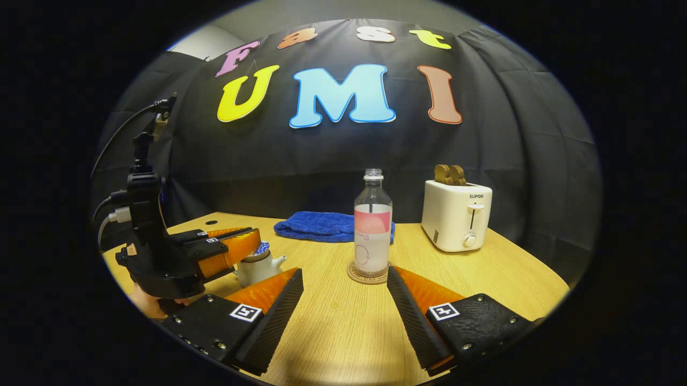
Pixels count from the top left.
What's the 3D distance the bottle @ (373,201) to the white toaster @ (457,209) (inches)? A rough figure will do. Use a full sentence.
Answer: The Euclidean distance from the bottle @ (373,201) to the white toaster @ (457,209) measures 7 inches.
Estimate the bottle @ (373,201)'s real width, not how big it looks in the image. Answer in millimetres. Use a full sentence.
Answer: The bottle @ (373,201) has a width of 50 millimetres.
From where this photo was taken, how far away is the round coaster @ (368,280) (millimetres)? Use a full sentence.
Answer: The camera sees the round coaster @ (368,280) at a depth of 234 millimetres.
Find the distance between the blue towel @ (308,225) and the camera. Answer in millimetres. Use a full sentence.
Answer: The distance from the camera to the blue towel @ (308,225) is 420 millimetres.
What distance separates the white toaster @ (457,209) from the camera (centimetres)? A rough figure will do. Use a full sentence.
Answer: From the viewpoint of this photo, the white toaster @ (457,209) is 27 centimetres away.
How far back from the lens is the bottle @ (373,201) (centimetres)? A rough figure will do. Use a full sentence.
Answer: Looking through the camera, the bottle @ (373,201) is about 22 centimetres away.
